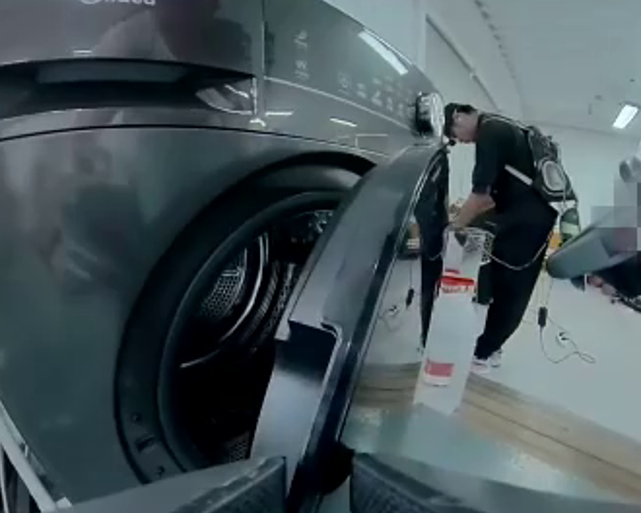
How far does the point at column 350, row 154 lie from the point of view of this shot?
28.3 cm
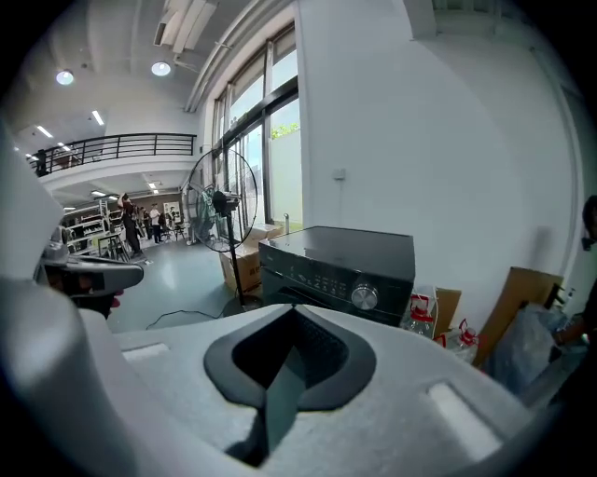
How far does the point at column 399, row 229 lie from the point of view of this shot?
82.1 cm
